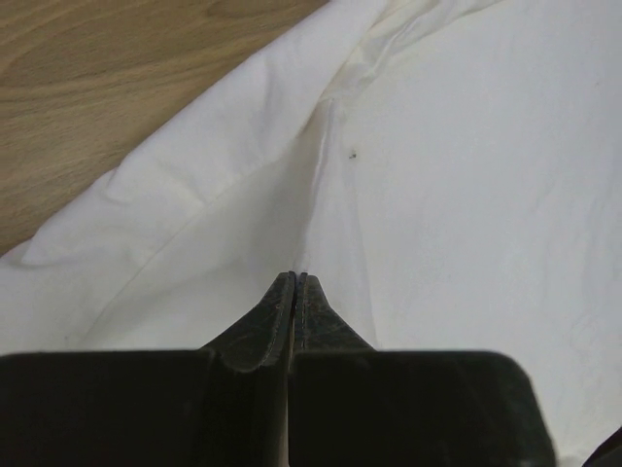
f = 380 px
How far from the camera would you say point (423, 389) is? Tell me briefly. Approximately 1.3 inches.
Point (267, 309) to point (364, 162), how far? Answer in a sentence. My estimate is 5.2 inches.
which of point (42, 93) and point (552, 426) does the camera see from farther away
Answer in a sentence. That's point (552, 426).
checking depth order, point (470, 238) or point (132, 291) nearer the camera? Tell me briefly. Going with point (132, 291).
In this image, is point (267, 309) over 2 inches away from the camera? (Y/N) Y.
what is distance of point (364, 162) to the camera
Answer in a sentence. It's 8.4 inches away.
